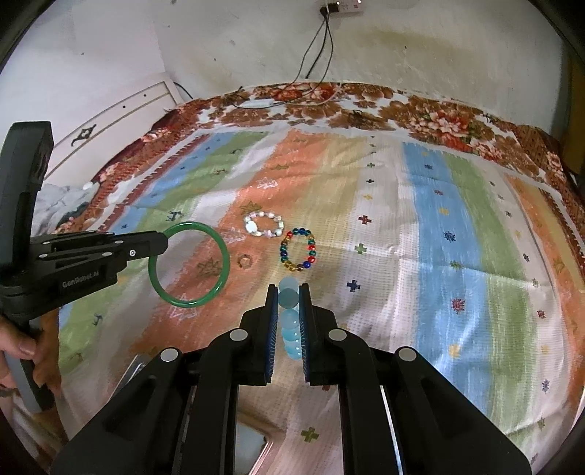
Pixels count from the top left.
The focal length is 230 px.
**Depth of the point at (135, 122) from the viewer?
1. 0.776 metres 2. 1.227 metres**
1

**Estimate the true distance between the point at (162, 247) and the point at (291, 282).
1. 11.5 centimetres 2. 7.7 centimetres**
1

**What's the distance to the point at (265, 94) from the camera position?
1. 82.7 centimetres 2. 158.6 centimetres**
1

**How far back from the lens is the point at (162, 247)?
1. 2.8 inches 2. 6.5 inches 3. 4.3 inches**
2

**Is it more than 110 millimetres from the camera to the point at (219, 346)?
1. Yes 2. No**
2

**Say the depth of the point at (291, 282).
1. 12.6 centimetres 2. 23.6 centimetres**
1

